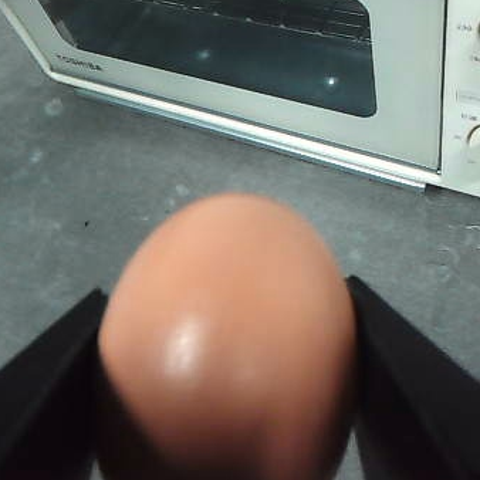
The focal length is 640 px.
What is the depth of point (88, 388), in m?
0.10
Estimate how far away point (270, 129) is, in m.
0.41
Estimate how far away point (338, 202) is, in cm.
40.1
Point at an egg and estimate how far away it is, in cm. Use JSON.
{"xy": [227, 344], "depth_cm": 9.0}
